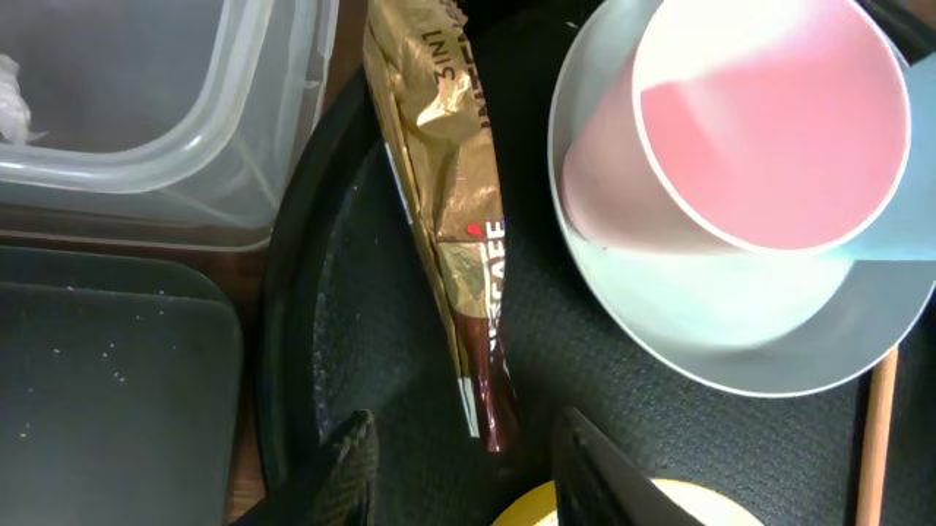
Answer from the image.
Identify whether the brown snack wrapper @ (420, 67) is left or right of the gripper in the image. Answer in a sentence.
To bring the tool in line with the brown snack wrapper @ (420, 67), nudge it left.
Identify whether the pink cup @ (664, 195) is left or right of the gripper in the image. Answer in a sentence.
To bring the tool in line with the pink cup @ (664, 195), nudge it right.
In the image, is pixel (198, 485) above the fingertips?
No.
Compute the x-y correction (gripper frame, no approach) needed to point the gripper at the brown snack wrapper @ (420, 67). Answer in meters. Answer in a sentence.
To line the gripper up with the brown snack wrapper @ (420, 67) in its own frame, it should move 0.015 m to the left and 0.062 m up.
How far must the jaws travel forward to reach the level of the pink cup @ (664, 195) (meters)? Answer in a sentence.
The forward distance from the fingertips along the tool axis to the pink cup @ (664, 195) is 0.040 m.
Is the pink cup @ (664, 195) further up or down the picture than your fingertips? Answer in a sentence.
In the picture, the pink cup @ (664, 195) appears further up.
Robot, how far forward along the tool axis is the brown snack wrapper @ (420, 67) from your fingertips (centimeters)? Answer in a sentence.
In the pointing direction, the distance still to close between the jaws and the brown snack wrapper @ (420, 67) is 9.6 cm.
